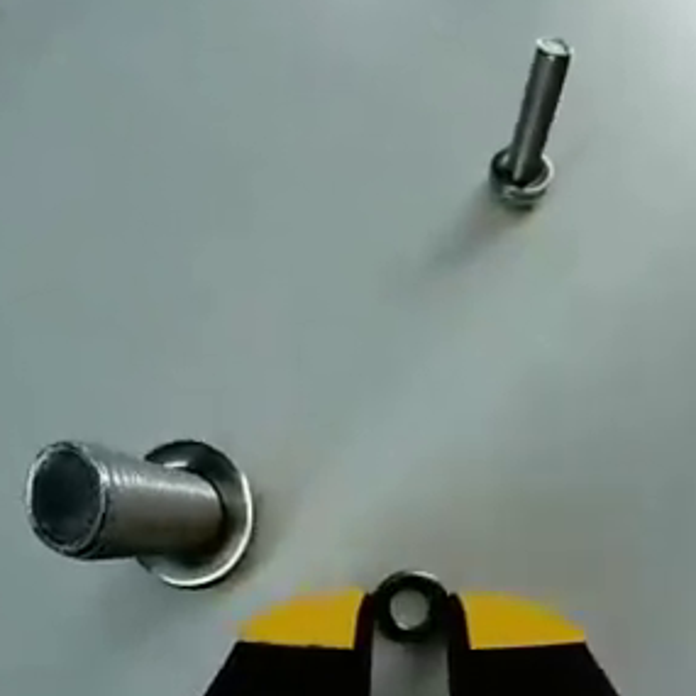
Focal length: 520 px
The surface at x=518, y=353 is 0.00 m above the table.
